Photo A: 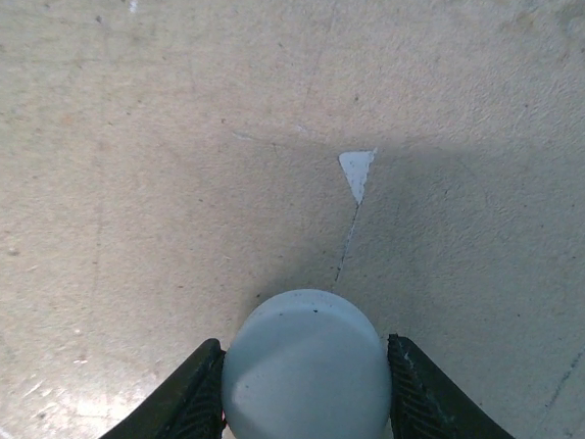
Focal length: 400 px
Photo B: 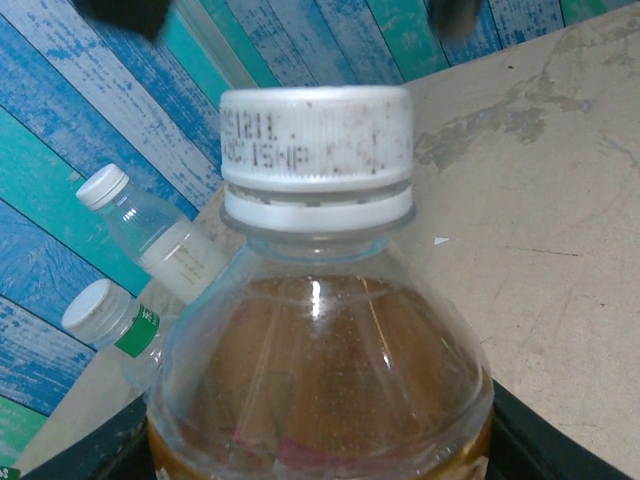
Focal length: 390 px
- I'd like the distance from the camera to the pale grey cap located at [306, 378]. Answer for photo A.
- The pale grey cap located at [306, 378] sits about 9 cm away.
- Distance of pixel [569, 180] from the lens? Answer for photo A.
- The camera is 10 cm from pixel [569, 180].
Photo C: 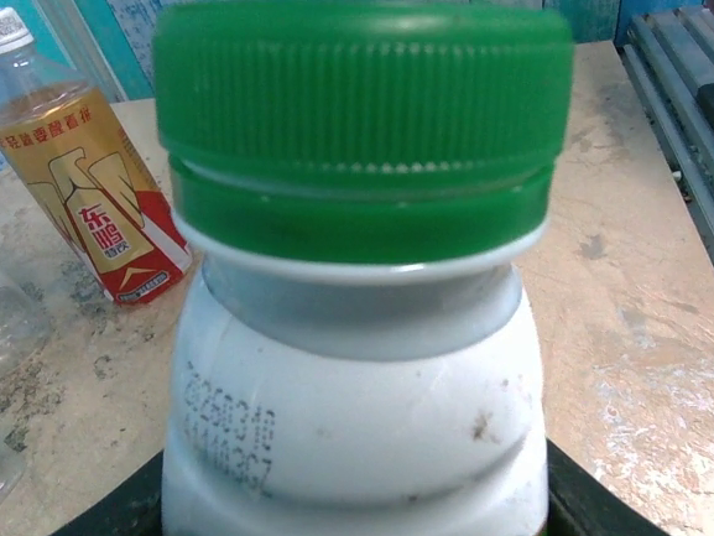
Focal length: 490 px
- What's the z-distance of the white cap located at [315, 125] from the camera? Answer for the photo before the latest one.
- The white cap located at [315, 125] sits about 5 cm away.
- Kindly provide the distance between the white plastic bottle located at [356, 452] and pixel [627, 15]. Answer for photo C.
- Around 66 cm, point to point.
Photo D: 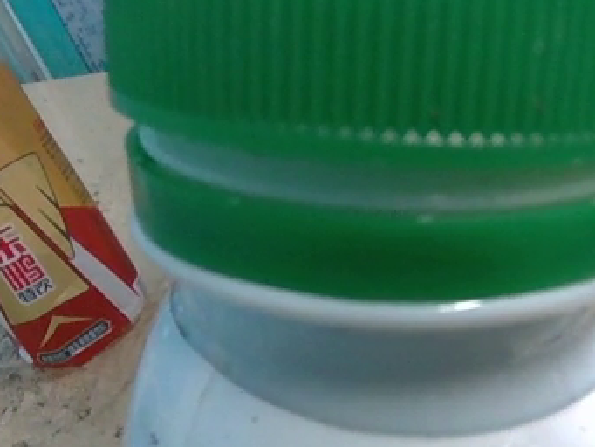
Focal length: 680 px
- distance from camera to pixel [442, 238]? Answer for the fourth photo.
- It's about 4 cm away.
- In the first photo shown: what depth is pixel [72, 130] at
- It's 11 cm away.
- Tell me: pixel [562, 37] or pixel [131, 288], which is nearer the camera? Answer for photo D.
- Pixel [562, 37] is closest.
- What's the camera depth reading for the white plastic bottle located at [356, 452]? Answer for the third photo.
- Close to 4 cm.
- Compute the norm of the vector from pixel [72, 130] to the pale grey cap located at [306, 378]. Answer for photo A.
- Just about 9 cm.
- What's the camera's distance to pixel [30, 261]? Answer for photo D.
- I'd say 32 cm.
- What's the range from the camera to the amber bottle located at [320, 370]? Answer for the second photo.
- About 6 cm from the camera.
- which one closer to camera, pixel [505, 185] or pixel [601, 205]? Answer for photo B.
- It looks like pixel [601, 205] is nearer.
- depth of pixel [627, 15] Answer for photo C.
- 54 cm or so.
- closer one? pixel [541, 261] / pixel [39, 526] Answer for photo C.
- Pixel [39, 526], I think.
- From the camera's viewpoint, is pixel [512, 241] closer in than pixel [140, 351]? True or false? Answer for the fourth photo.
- true
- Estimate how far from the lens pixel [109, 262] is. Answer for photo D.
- Pixel [109, 262] sits about 34 cm away.
